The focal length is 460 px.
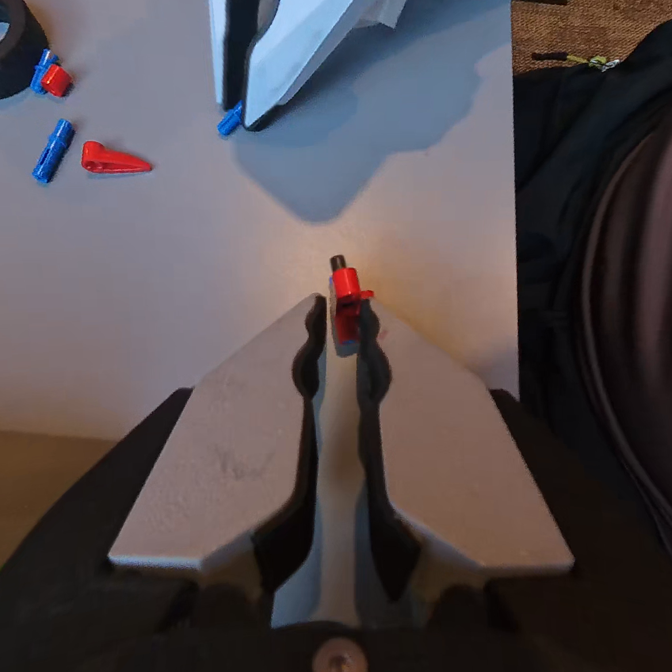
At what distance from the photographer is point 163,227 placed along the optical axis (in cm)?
16.8

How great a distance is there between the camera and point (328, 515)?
147mm

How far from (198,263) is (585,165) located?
0.234 metres

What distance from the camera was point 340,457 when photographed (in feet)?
0.496

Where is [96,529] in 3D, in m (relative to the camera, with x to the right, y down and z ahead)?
(-0.035, 0.028, 0.068)

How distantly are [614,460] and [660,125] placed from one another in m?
0.178

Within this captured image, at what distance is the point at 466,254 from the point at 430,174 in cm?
3.4

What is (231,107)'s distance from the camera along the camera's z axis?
0.175m

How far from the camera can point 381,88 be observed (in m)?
0.184

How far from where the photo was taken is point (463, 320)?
0.163m

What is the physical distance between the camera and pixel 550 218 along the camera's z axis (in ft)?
0.902

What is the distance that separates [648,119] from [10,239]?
321mm

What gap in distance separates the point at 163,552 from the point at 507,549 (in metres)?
0.049

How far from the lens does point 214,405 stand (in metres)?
0.091

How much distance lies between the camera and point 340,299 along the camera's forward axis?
0.143 m

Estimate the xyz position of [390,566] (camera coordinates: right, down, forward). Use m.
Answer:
(0.009, 0.039, 0.077)

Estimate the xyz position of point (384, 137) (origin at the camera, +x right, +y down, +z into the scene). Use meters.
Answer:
(0.019, -0.076, 0.179)
